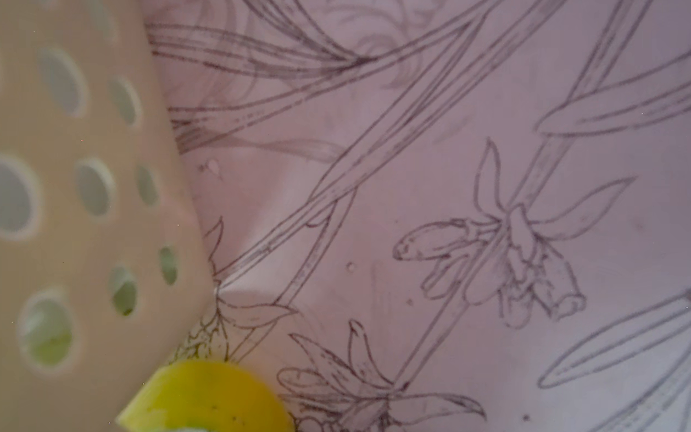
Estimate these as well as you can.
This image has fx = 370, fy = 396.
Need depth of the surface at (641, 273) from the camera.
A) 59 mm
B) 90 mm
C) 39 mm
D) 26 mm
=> B
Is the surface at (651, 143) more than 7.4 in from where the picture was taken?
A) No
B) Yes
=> A
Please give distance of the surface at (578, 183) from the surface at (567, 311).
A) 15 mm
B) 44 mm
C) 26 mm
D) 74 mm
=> C
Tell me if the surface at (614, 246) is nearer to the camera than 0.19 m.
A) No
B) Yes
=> B
